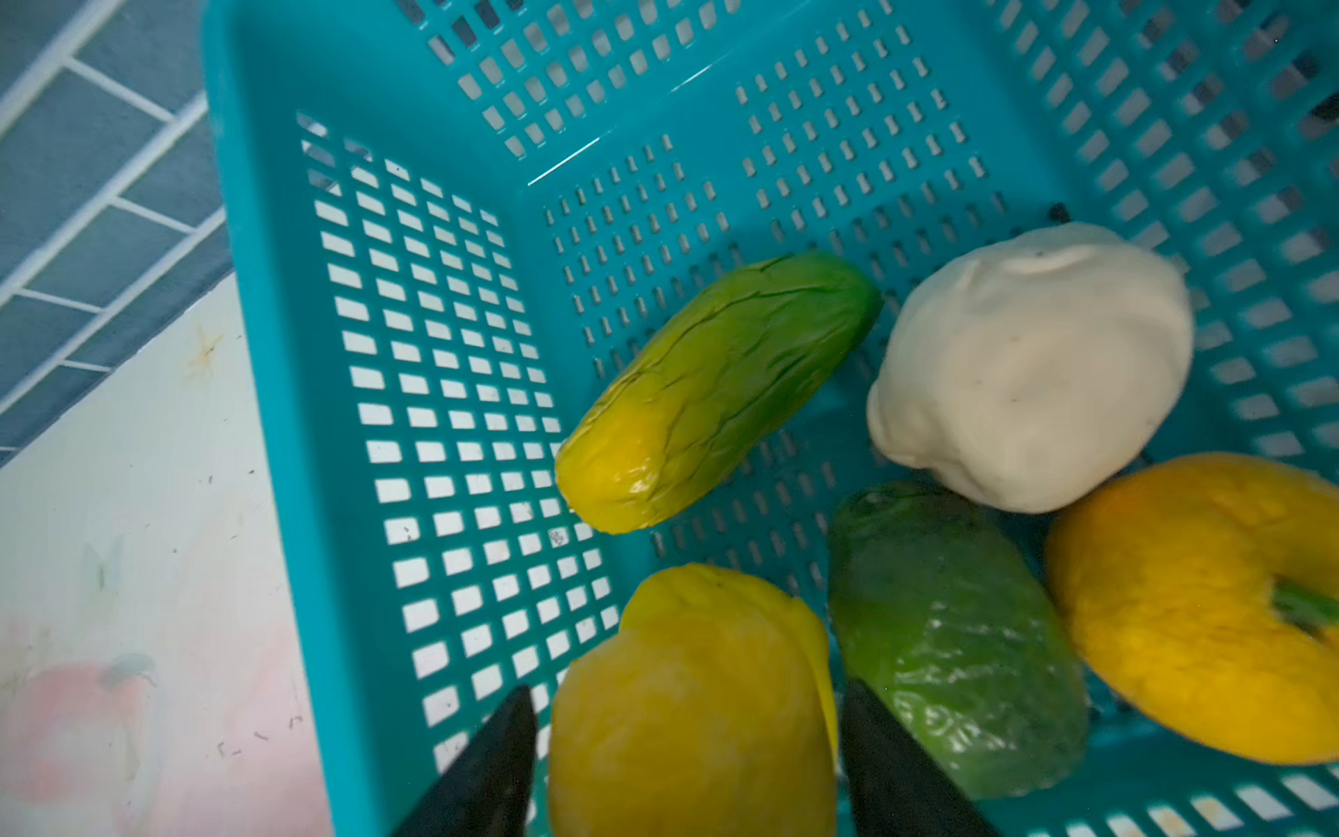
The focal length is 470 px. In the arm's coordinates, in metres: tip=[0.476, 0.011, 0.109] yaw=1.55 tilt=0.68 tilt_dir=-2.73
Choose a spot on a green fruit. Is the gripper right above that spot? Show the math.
Green fruit: pixel (949, 653)
Spot straight below the gripper: (675, 705)
Gap right in the picture ≈ 0.057 m
Gap up in the picture ≈ 0.005 m
Picture right, in the arm's axes = (cos(yaw), sin(yaw)) = (cos(1.55), sin(1.55)) = (0.021, 1.000)
Picture up, in the arm's axes = (-sin(yaw), cos(yaw)) = (-1.000, 0.021)
Move = gap right * picture right + gap up * picture up = 0.057 * (0.021, 1.000) + 0.005 * (-1.000, 0.021) = (-0.004, 0.057) m
Goal = tip + move = (0.476, 0.011) + (-0.004, 0.057) = (0.472, 0.068) m
Distance to move = sqrt((-0.004)^2 + 0.057^2) = 0.057 m
Lined up (within 0.02 m)? 0.057 >= 0.02, so no
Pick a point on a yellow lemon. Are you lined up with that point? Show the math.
Yellow lemon: pixel (689, 740)
Spot straight below the gripper: (675, 705)
Gap right in the picture ≈ 0.008 m
Gap up in the picture ≈ 0.001 m
Picture right, in the arm's axes = (cos(yaw), sin(yaw)) = (cos(1.55), sin(1.55)) = (0.021, 1.000)
Picture up, in the arm's axes = (-sin(yaw), cos(yaw)) = (-1.000, 0.021)
Move = gap right * picture right + gap up * picture up = 0.008 * (0.021, 1.000) + 0.001 * (-1.000, 0.021) = (-0.001, 0.008) m
Goal = tip + move = (0.476, 0.011) + (-0.001, 0.008) = (0.475, 0.019) m
Distance to move = sqrt((-0.001)^2 + 0.008^2) = 0.008 m
Lined up (within 0.02 m)? 0.008 < 0.02, so yes
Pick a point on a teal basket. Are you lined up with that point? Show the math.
Teal basket: pixel (434, 363)
Spot straight below the gripper: (675, 705)
Gap right in the picture ≈ -0.091 m
Gap up in the picture ≈ 0.080 m
Picture right, in the arm's axes = (cos(yaw), sin(yaw)) = (cos(1.55), sin(1.55)) = (0.021, 1.000)
Picture up, in the arm's axes = (-sin(yaw), cos(yaw)) = (-1.000, 0.021)
Move = gap right * picture right + gap up * picture up = -0.091 * (0.021, 1.000) + 0.080 * (-1.000, 0.021) = (-0.082, -0.089) m
Goal = tip + move = (0.476, 0.011) + (-0.082, -0.089) = (0.394, -0.078) m
Distance to move = sqrt((-0.082)^2 + (-0.089)^2) = 0.121 m
Lined up (within 0.02 m)? 0.121 >= 0.02, so no
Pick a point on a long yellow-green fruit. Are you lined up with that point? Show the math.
Long yellow-green fruit: pixel (717, 391)
Spot straight below the gripper: (675, 705)
Gap right in the picture ≈ 0.000 m
Gap up in the picture ≈ 0.069 m
Picture right, in the arm's axes = (cos(yaw), sin(yaw)) = (cos(1.55), sin(1.55)) = (0.021, 1.000)
Picture up, in the arm's axes = (-sin(yaw), cos(yaw)) = (-1.000, 0.021)
Move = gap right * picture right + gap up * picture up = 0.000 * (0.021, 1.000) + 0.069 * (-1.000, 0.021) = (-0.069, 0.001) m
Goal = tip + move = (0.476, 0.011) + (-0.069, 0.001) = (0.407, 0.012) m
Distance to move = sqrt((-0.069)^2 + 0.001^2) = 0.069 m
Lined up (within 0.02 m)? 0.069 >= 0.02, so no
